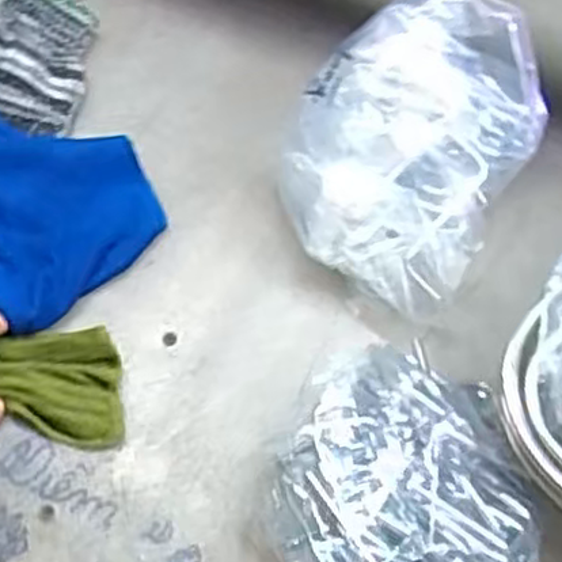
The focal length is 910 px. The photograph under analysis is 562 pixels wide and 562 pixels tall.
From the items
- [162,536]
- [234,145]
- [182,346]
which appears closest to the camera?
[162,536]

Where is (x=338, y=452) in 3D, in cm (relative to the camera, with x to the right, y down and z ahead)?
(3.1, 9.3, 50.3)

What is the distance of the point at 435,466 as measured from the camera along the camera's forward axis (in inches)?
19.26

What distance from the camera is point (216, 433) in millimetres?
552

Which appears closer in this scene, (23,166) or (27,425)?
(27,425)

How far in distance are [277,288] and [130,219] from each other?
10.9 centimetres

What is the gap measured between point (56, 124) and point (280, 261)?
192 millimetres

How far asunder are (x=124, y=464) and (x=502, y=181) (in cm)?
30.8

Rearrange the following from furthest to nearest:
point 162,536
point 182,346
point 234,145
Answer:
point 234,145, point 182,346, point 162,536

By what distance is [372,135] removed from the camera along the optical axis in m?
0.567

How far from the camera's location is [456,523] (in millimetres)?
492

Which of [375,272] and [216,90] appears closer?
[375,272]

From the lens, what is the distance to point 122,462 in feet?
1.759

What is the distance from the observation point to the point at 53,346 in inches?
21.42

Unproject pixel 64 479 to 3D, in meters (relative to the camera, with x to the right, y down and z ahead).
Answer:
(-0.127, 0.116, 0.526)

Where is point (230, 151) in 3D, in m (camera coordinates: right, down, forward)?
(-0.037, -0.093, 0.652)

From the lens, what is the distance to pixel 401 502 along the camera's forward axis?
1.589 ft

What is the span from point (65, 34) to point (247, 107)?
0.479 ft

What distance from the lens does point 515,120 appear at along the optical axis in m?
0.614

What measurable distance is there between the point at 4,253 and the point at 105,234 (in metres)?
0.066

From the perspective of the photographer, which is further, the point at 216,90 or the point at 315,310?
the point at 216,90

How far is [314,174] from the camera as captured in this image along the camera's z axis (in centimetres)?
57.5

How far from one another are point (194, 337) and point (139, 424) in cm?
6.7
